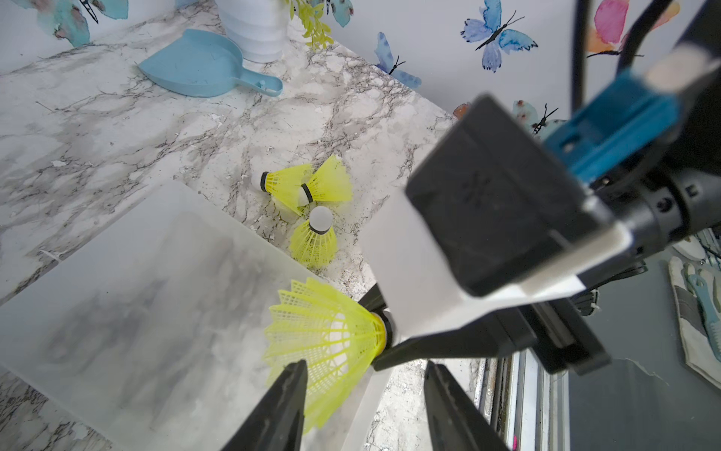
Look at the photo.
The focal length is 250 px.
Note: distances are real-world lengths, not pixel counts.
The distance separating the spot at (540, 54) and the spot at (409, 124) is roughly 0.274 meters.
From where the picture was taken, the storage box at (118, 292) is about 0.252 meters away.
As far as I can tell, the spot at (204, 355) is 0.249 meters from the camera.
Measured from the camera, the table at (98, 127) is 0.320 meters away.
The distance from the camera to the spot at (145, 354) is 0.237 meters.
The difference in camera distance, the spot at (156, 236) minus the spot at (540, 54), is -0.204 meters.
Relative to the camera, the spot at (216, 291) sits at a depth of 0.278 meters.
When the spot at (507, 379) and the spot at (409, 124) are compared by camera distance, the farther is the spot at (409, 124).
